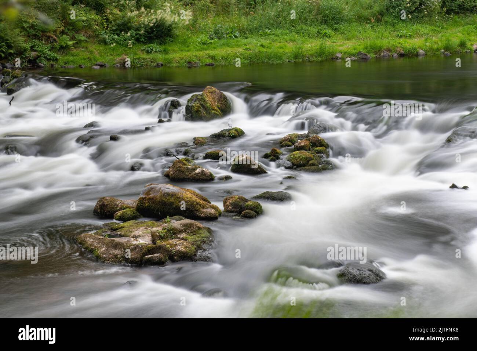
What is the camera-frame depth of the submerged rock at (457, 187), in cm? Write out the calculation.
Edge pixels: (449, 186), (468, 187)
Actual size across the view ≈ 33.4 cm
Size in pixels = √((468 − 449)² + (187 − 186)²) = 19 px
Focal length ≈ 490 px
Distance = focal length × actual size / size in pixels = 490 × 33.4 / 19 = 861.4 cm
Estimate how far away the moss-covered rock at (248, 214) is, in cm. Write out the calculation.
Edge pixels: (240, 214), (257, 215)
Actual size across the view ≈ 24.8 cm
Size in pixels = √((257 − 240)² + (215 − 214)²) = 17 px
Distance = focal length × actual size / size in pixels = 490 × 24.8 / 17 = 714.8 cm
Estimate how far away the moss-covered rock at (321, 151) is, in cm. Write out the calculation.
Edge pixels: (312, 148), (329, 156)
Actual size across the view ≈ 39.9 cm
Size in pixels = √((329 − 312)² + (156 − 148)²) = 19 px
Distance = focal length × actual size / size in pixels = 490 × 39.9 / 19 = 1029.0 cm
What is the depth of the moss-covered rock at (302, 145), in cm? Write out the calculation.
Edge pixels: (293, 145), (310, 145)
Actual size across the view ≈ 35.7 cm
Size in pixels = 310 − 293 = 17 px
Distance = focal length × actual size / size in pixels = 490 × 35.7 / 17 = 1029.0 cm
